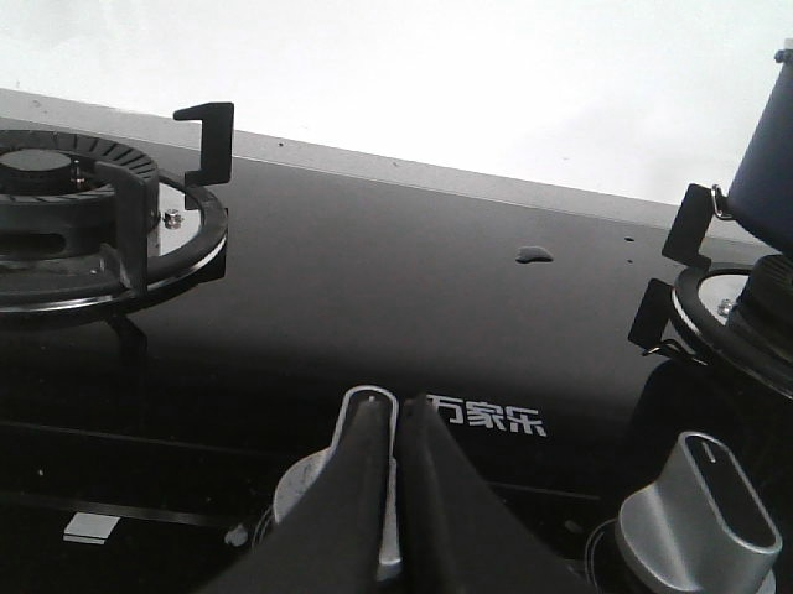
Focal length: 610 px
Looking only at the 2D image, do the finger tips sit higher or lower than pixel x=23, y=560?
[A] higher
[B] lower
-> A
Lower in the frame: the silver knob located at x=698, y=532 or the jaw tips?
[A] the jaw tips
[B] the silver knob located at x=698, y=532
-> B
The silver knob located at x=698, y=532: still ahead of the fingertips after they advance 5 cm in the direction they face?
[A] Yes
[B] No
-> B
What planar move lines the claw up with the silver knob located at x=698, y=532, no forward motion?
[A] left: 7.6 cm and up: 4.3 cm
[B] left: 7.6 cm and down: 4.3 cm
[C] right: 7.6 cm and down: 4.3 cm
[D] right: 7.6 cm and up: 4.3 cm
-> C
